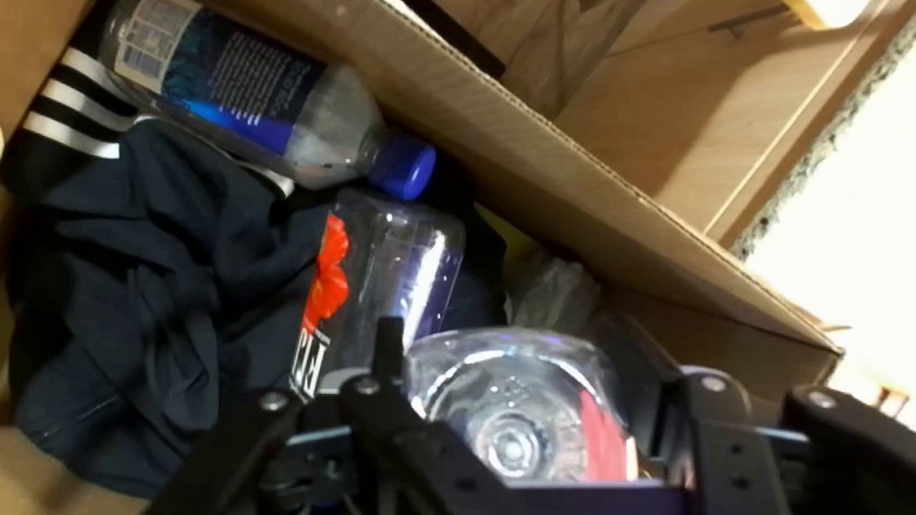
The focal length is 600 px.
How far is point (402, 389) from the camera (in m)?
0.129
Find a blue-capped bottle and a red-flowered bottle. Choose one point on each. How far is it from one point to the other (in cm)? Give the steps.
Blue-capped bottle: at (240, 98), depth ≈ 28.7 cm
Red-flowered bottle: at (395, 261), depth ≈ 29.5 cm
Gap across the image ≈ 10.8 cm
Depth gap = 29.5 - 28.7 = 0.8 cm
Distance = sqrt(gap across the image^2 + depth gap^2) = sqrt(10.8^2 + 0.8^2) = 10.8 cm
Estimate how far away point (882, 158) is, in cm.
57.7
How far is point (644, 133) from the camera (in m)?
0.954
